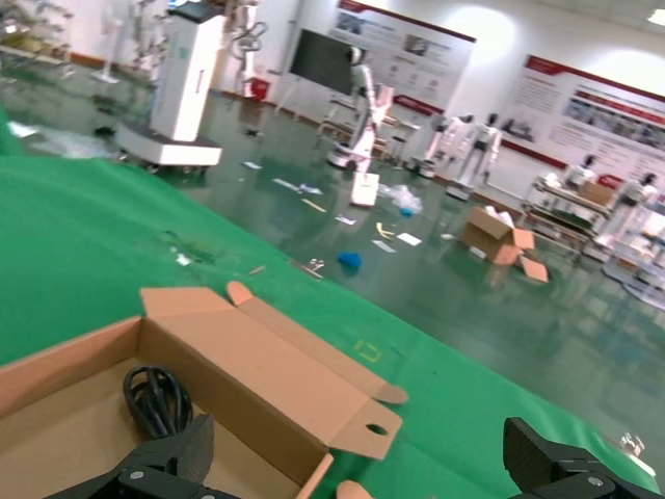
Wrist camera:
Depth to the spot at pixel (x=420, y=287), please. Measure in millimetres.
About 2961 millimetres from the camera.
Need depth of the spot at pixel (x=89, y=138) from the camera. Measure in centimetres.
Approximately 319.9 centimetres.
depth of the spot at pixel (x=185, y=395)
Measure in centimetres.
Depth: 40.1 centimetres.
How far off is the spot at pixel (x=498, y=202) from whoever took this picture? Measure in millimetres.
Depth: 6716 millimetres.
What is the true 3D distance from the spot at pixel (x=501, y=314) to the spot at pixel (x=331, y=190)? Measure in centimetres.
It's about 221.0 centimetres.
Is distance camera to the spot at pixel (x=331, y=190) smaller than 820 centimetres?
Yes.
